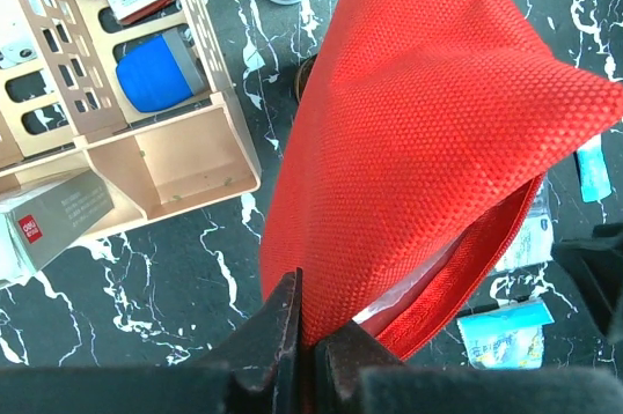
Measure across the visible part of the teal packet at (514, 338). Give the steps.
Physical span ~ 7.0 cm
Endpoints: (467, 351), (542, 332)
Apparent span = sqrt((542 - 467)**2 + (351 - 332)**2) = 77 px
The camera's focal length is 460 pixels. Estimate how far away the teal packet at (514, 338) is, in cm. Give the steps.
Distance from the camera = focal length * physical span / apparent span = 460 * 7.0 / 77 = 41.8 cm
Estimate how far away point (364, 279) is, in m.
0.089
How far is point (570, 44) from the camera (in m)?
0.340
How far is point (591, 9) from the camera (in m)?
0.334
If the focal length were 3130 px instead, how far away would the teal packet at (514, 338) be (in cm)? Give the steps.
Distance from the camera = focal length * physical span / apparent span = 3130 * 7.0 / 77 = 284.5 cm
